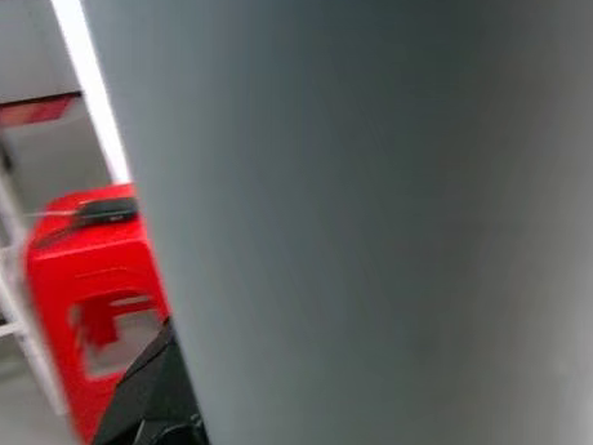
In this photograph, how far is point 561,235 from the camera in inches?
1.87

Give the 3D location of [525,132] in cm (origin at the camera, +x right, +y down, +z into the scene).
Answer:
(1.9, -0.8, 4.3)

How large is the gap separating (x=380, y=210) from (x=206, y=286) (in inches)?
0.80

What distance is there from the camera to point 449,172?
0.144ft

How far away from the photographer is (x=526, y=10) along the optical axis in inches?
1.53

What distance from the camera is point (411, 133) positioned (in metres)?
0.042

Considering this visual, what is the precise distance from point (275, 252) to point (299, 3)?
2.2 centimetres

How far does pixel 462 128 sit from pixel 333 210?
13mm

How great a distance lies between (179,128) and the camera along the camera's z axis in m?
0.046

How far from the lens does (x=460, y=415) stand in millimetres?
56

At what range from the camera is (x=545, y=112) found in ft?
0.139

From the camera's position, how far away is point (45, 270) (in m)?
0.940

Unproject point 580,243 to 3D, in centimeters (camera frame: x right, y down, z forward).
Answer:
(2.7, 0.2, 4.8)

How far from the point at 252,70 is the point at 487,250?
0.027 metres

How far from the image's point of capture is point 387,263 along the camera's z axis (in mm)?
48

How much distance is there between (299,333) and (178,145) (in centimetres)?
2.2

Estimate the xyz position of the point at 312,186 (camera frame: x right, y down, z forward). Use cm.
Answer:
(0.1, -0.3, 4.5)
